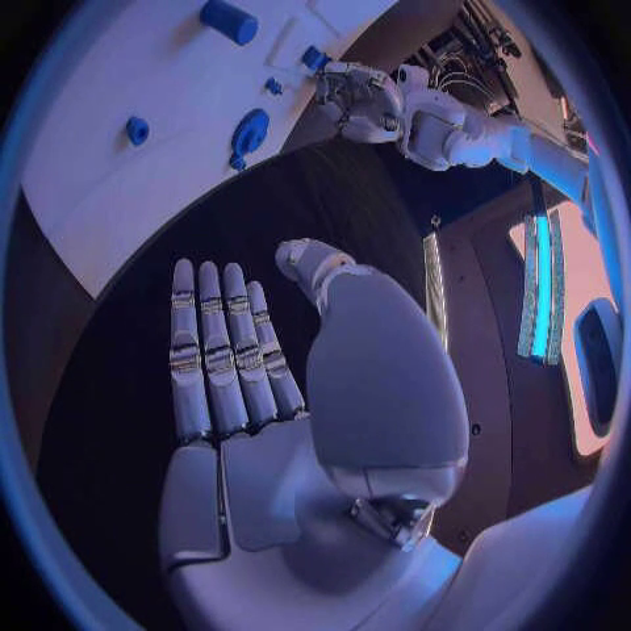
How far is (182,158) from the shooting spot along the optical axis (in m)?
0.124

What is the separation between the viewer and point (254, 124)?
0.551 ft

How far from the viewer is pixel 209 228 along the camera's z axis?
0.227 metres

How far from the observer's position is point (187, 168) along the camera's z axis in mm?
142

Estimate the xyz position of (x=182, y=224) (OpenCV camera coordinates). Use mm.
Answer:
(-178, -98, 193)

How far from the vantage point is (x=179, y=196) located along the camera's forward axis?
0.162 m

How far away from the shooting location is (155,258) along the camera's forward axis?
0.168 metres

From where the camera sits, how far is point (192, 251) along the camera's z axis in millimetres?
206

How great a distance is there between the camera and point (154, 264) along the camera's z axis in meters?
0.167

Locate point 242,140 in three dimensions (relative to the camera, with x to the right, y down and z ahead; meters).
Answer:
(-0.089, -0.178, 0.177)

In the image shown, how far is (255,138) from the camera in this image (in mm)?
186
